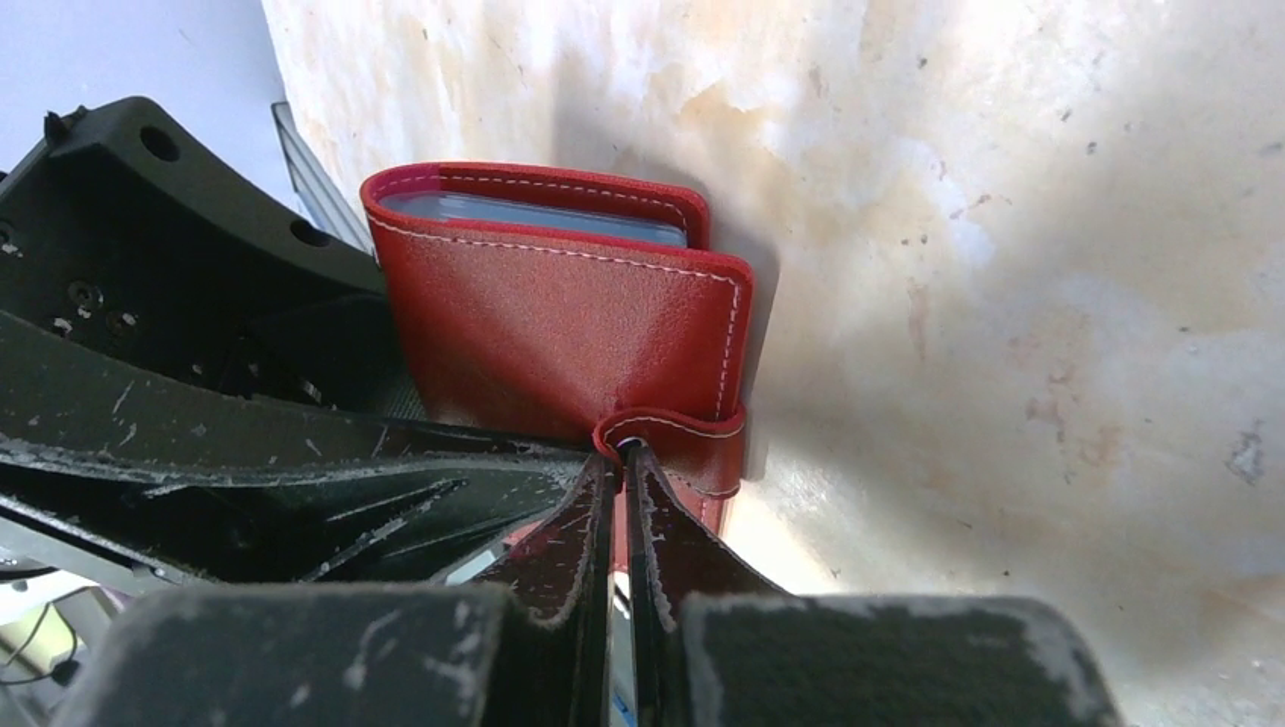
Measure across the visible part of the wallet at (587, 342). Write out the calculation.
Physical span ≈ 7.5 cm
Endpoints: (395, 315), (741, 365)
Span in pixels = √((741 - 395)² + (365 - 315)²) = 350 px
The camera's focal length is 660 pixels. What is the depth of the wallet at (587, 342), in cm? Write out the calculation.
Distance = focal length · physical span / span in pixels = 660 · 7.5 / 350 = 14.1 cm
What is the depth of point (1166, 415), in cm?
7.2
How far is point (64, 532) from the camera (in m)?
0.118
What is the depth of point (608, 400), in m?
0.140
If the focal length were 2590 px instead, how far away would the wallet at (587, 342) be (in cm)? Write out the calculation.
Distance = focal length · physical span / span in pixels = 2590 · 7.5 / 350 = 55.5 cm
